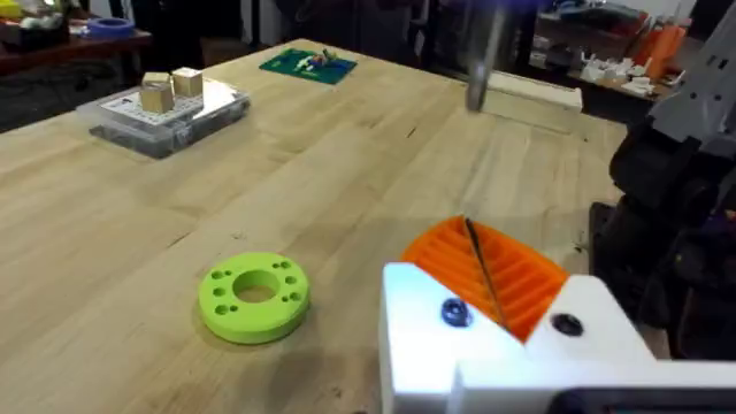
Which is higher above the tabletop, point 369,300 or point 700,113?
point 700,113

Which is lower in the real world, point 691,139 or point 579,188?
point 579,188

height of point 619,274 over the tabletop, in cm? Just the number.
2.3

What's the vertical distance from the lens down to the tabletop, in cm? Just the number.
28.6

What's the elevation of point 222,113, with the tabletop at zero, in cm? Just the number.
2.0

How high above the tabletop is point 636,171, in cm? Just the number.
12.7

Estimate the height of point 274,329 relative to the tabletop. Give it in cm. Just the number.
1.5

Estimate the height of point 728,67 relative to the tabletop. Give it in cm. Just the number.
22.5

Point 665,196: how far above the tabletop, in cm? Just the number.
11.7

